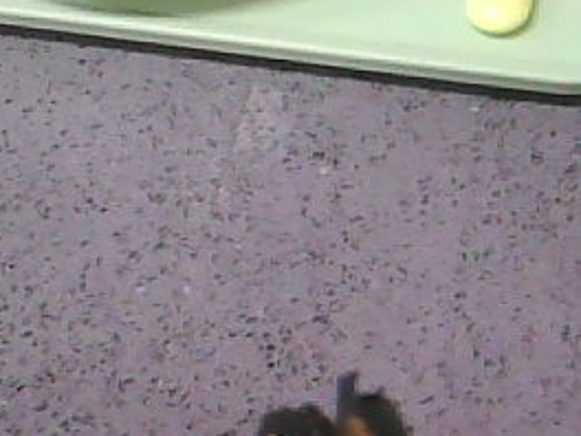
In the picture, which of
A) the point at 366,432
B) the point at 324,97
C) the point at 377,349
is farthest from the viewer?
the point at 324,97

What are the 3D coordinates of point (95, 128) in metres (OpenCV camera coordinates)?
(-0.065, -0.030, 0.361)

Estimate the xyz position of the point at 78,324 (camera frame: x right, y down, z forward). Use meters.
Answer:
(-0.062, 0.031, 0.322)

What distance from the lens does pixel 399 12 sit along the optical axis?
1.230 feet

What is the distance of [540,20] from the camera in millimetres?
367

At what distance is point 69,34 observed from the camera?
0.39 meters

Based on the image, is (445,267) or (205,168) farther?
(205,168)

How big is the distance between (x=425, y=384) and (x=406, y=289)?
3.0cm

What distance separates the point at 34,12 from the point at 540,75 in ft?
0.58

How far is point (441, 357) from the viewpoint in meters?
0.30

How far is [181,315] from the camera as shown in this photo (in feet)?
1.05

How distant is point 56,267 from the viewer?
0.33 metres

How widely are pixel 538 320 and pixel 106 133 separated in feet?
0.50

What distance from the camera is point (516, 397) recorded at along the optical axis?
0.30 meters

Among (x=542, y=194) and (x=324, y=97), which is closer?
(x=542, y=194)

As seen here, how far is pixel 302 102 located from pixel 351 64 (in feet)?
0.07

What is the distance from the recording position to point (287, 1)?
0.38m

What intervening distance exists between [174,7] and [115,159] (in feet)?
0.21

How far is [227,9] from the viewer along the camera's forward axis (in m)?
0.38

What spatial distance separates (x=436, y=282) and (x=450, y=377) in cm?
3.0

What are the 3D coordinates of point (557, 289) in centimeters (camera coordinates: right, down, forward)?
(7.8, 2.1, 31.4)

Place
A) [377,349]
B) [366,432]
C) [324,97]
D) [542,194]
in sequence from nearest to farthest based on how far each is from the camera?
[366,432]
[377,349]
[542,194]
[324,97]

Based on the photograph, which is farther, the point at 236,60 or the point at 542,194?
the point at 236,60
